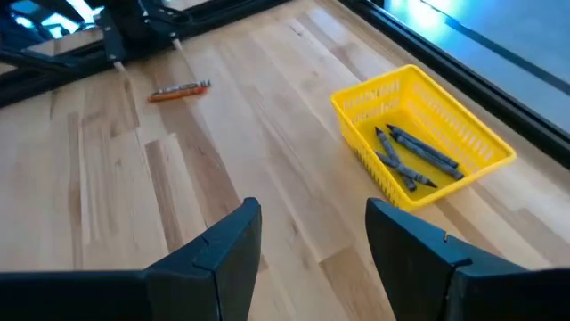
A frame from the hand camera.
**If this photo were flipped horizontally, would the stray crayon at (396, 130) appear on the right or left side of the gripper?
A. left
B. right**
A

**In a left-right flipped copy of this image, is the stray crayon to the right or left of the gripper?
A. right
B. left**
B

